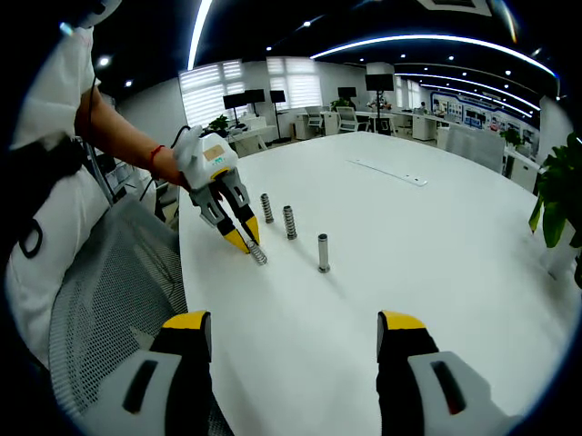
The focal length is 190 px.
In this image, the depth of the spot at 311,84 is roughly 4.532 meters.
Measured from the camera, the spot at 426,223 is 0.308 meters away.
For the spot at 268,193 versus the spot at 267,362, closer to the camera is the spot at 267,362.
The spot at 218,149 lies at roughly 0.212 meters from the camera.
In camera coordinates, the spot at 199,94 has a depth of 3.346 meters.
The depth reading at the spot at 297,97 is 4.583 meters.
